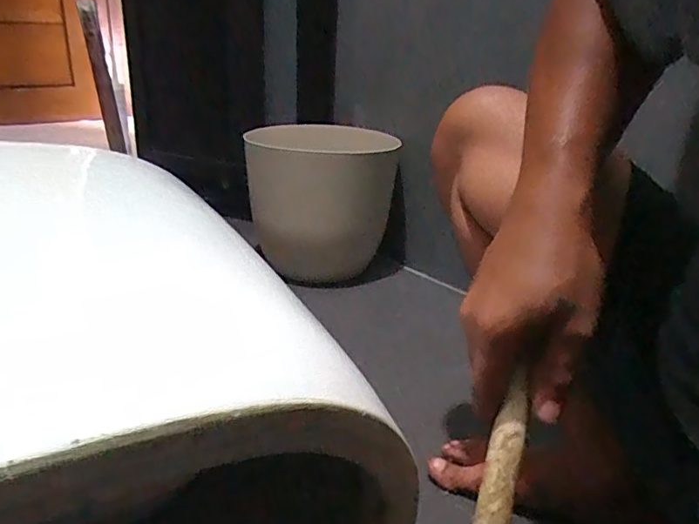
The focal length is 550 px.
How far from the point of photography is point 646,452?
0.569 metres

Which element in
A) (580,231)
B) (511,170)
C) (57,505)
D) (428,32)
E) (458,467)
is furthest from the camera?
(428,32)

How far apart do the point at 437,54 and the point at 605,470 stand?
28.10 inches

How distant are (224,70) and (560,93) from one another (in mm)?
638

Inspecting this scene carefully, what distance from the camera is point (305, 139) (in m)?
1.147

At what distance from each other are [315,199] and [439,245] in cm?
25.8

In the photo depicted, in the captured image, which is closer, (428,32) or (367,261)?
(428,32)

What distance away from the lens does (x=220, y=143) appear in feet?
3.720

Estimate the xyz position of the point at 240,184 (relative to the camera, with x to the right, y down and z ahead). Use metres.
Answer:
(-0.267, -0.188, 1.330)

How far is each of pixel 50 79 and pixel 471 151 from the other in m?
1.724

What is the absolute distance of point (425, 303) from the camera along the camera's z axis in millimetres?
1030

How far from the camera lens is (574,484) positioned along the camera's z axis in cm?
57.0

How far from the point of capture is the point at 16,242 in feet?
1.828

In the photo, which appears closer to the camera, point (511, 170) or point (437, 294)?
point (511, 170)

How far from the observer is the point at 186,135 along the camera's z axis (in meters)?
1.064

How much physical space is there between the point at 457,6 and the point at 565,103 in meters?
0.623

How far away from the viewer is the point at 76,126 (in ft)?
6.157

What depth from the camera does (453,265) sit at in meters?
1.032

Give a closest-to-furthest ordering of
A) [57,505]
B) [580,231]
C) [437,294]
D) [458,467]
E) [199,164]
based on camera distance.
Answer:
[57,505]
[580,231]
[458,467]
[437,294]
[199,164]

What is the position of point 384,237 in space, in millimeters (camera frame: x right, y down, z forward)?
(67, -48, 1049)

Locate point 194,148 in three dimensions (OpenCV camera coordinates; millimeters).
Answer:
(-318, -234, 1120)

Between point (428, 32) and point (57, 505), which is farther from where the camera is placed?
point (428, 32)

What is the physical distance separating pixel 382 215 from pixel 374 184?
7.1cm
